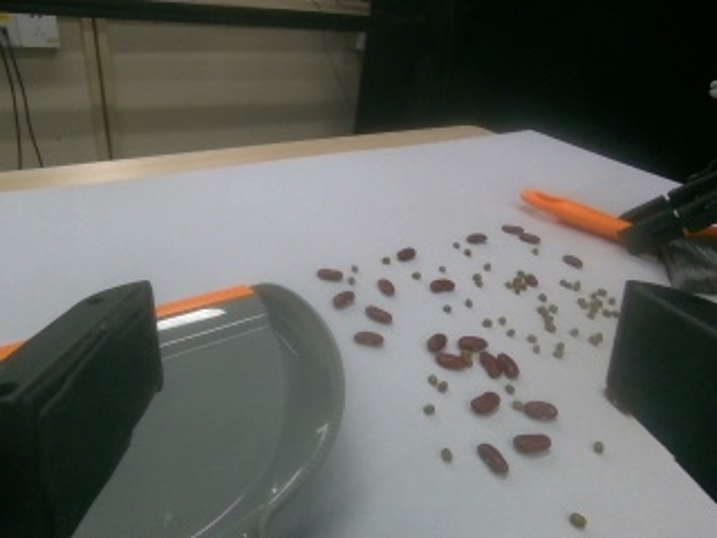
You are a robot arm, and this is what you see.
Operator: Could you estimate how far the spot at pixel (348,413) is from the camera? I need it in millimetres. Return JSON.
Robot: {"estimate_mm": 212}
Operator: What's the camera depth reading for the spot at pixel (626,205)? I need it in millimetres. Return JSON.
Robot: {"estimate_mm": 496}
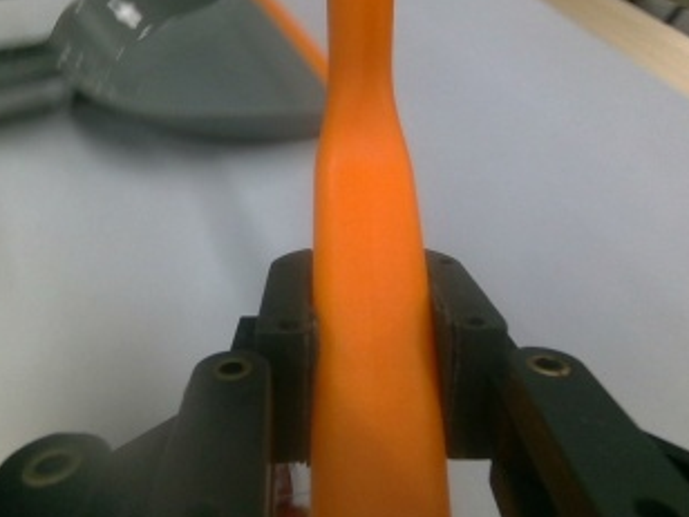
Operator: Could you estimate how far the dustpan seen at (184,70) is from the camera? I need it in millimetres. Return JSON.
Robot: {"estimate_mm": 298}
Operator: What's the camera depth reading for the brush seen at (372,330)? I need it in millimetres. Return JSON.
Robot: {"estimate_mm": 81}
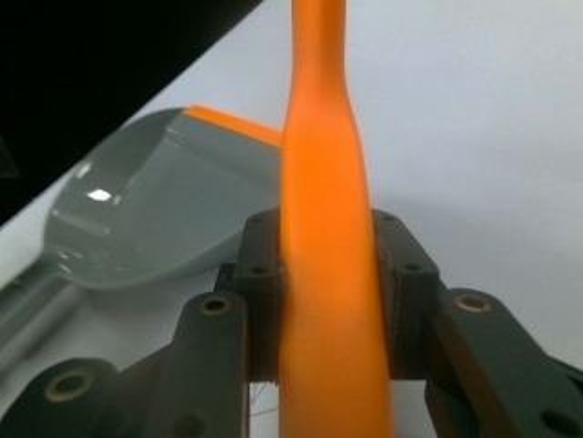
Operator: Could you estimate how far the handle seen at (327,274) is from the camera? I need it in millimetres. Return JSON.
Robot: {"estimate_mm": 78}
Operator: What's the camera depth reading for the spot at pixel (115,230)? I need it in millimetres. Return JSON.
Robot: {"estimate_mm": 261}
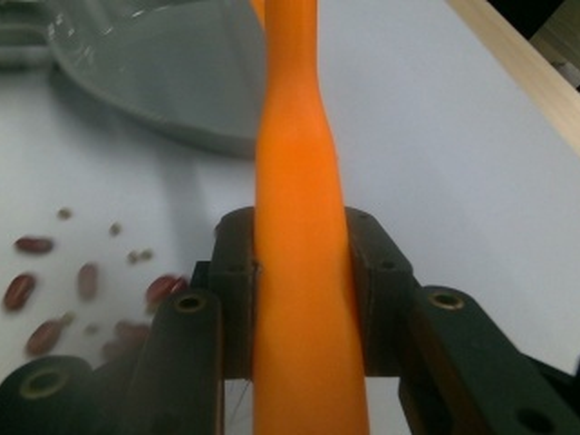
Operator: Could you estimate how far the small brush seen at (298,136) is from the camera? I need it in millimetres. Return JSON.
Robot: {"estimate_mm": 82}
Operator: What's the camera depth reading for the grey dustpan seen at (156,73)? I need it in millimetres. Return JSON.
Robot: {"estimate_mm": 239}
